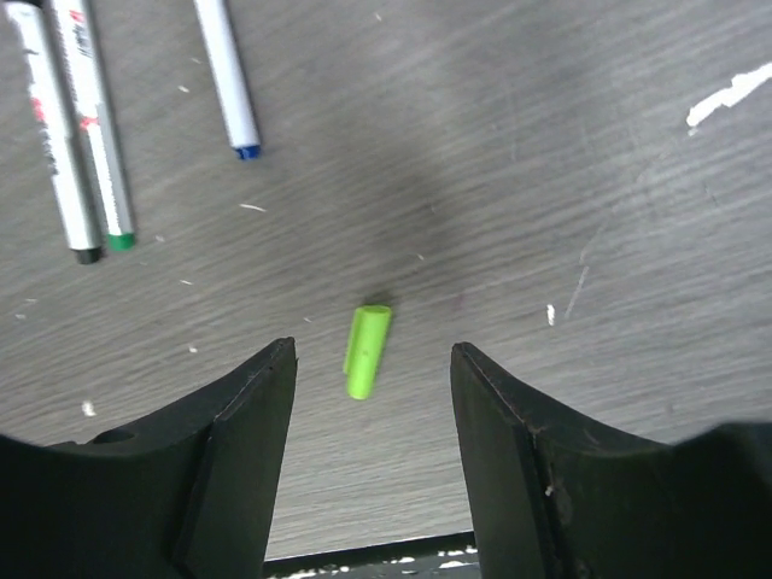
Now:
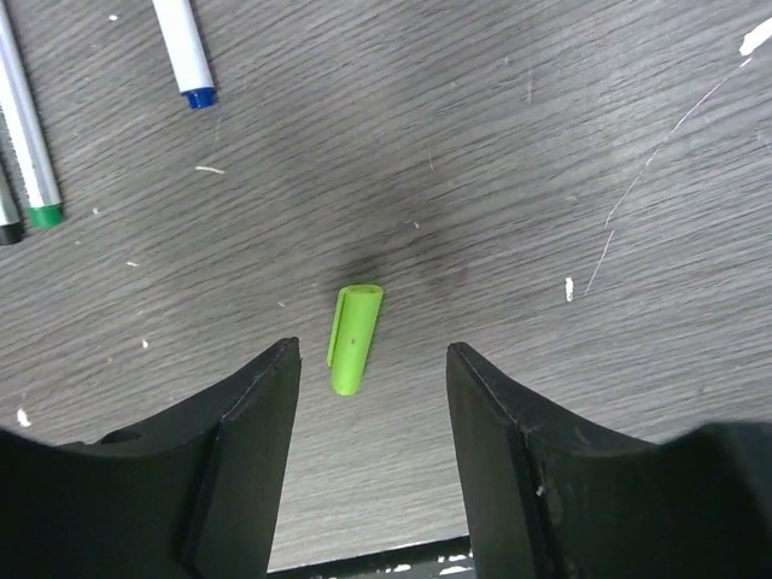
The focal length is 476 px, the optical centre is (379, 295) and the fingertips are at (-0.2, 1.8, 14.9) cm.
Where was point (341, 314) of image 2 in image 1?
[356, 330]
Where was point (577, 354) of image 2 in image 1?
[559, 371]
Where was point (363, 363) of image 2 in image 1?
[374, 373]
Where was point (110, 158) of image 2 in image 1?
[174, 197]
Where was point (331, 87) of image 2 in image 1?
[353, 144]
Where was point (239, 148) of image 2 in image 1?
[277, 191]
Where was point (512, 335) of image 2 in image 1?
[502, 353]
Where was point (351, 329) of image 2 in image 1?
[364, 343]
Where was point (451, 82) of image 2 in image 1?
[450, 142]
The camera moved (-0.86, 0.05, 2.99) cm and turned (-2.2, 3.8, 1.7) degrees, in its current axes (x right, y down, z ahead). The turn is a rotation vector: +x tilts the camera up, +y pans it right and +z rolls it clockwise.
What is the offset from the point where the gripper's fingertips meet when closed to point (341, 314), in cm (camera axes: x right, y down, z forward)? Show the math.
Same point in image 1: (356, 330)
Lens distortion: small
Corrected for the turn = (356, 330) rotated by (2.2, -3.8, -1.7) degrees = (325, 313)
Parallax in x = 325 − 341 = -16 px
Pixels from centre = 325 − 379 = -54 px
Depth = (focal length × move right − pixels from centre × move ahead) ÷ parallax = (476 × (-0.86) − (-54) × 2.99) ÷ (-16) = (-409.36 − (-161.46)) ÷ (-16) = -247.9 ÷ (-16) = 15.5 cm
Right of the camera = (x − centre x) × depth ÷ focal length = (341 − 379) × 15.5 ÷ 476 = -1.2 cm
Down from the camera = (y − centre y) × depth ÷ focal length = (314 − 295) × 15.5 ÷ 476 = 0.6 cm
Offset = (right, down, depth) − fingertips = (-1.2, 0.6, 15.5) − (-0.2, 1.8, 14.9) = (-1.0, -1.2, 0.6) cm
Is that point where the fingertips would close? maybe
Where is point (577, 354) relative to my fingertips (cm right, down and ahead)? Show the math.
Same point in image 1: (559, 371)
Lens distortion: small
Corrected for the turn = (559, 371) rotated by (2.2, -3.8, -1.7) degrees = (525, 346)
Parallax in x = 525 − 577 = -52 px
Pixels from centre = 525 − 379 = 146 px
Depth = (focal length × move right − pixels from centre × move ahead) ÷ parallax = (476 × (-0.86) − 146 × 2.99) ÷ (-52) = (-409.36 − 436.54) ÷ (-52) = -845.9 ÷ (-52) = 16.3 cm
Right of the camera = (x − centre x) × depth ÷ focal length = (577 − 379) × 16.3 ÷ 476 = 6.8 cm
Down from the camera = (y − centre y) × depth ÷ focal length = (354 − 295) × 16.3 ÷ 476 = 2.0 cm
Offset = (right, down, depth) − fingertips = (6.8, 2.0, 16.3) − (-0.2, 1.8, 14.9) = (7.0, 0.2, 1.4) cm
Is that point where the fingertips would close? no
